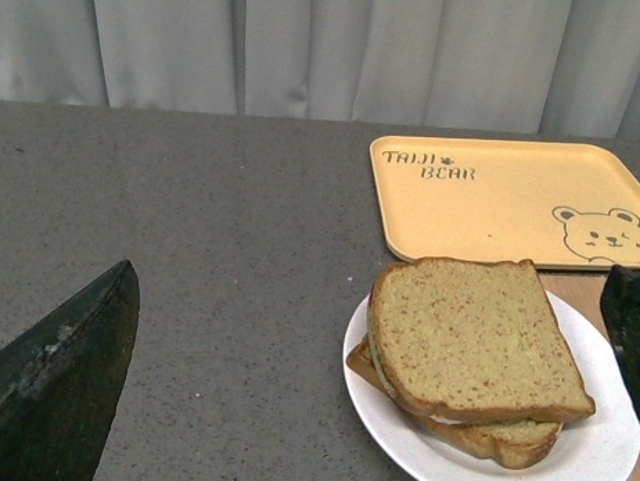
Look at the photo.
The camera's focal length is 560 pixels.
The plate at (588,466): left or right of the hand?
right
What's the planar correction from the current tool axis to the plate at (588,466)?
right: 0.160 m, down: 0.253 m
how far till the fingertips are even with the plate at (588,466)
0.127 m
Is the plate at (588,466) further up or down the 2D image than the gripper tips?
down
